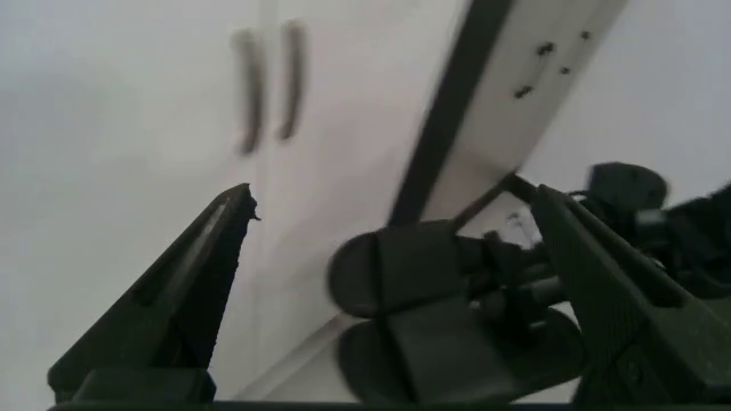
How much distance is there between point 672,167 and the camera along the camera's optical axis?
0.985 m

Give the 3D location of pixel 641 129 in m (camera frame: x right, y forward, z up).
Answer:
(0.762, 0.998, 0.219)

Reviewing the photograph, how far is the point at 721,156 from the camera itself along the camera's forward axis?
0.907 meters

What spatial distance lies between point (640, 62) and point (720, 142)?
274mm

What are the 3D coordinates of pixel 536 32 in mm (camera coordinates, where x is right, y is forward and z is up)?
(332, 701, 339)

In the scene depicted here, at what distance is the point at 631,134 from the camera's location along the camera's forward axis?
1.021 metres

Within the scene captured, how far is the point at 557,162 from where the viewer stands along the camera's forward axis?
118.9 cm

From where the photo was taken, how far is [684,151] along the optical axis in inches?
37.42

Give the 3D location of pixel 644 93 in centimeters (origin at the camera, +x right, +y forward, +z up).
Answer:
(74.2, 95.8, 30.6)

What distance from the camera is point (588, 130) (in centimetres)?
109.1

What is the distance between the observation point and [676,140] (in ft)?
3.128

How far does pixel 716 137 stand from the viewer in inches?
35.20

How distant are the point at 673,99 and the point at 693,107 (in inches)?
1.86

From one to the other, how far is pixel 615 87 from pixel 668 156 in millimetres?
236

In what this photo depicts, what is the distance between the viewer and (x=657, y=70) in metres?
0.920
